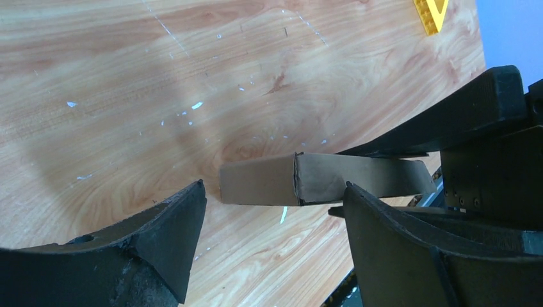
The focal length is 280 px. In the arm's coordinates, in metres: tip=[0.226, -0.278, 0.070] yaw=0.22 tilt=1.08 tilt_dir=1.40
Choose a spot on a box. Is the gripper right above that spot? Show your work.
Box: pixel (296, 179)
Spot straight below the gripper: (273, 188)
Error right in the image ≈ 0.000 m
Error up in the image ≈ 0.005 m
Image right, in the arm's axes = (cos(yaw), sin(yaw)) = (cos(0.22), sin(0.22)) = (0.976, 0.218)
Image up, in the arm's axes = (-sin(yaw), cos(yaw)) = (-0.218, 0.976)
Move = error right · image right + error up · image up = 0.000 · (0.976, 0.218) + 0.005 · (-0.218, 0.976) = (-0.001, 0.005) m
Target = tip + move = (0.226, -0.278) + (-0.001, 0.005) = (0.225, -0.273) m
Distance to move = √((-0.001)² + 0.005²) = 0.005 m
Lined up (within 0.02 m)? 0.005 < 0.02, so yes
